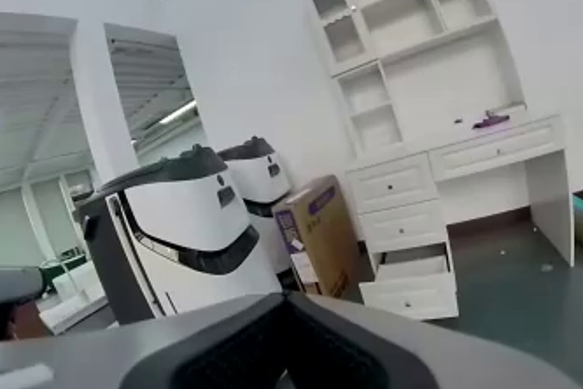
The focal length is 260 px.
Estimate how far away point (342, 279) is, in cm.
150.7
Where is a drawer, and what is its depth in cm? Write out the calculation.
Pixel: (396, 184)
Opposite edges: (354, 193), (429, 176)
Apparent size = √((429 − 354)² + (193 − 176)²) = 77 px
Real size ≈ 35.2 cm
Depth = focal length × real size ÷ apparent size = 260 × 35.2 ÷ 77 = 118.9 cm
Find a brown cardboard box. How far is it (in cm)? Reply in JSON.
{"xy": [314, 221], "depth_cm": 139.9}
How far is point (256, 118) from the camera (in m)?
2.054
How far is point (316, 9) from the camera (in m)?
1.446
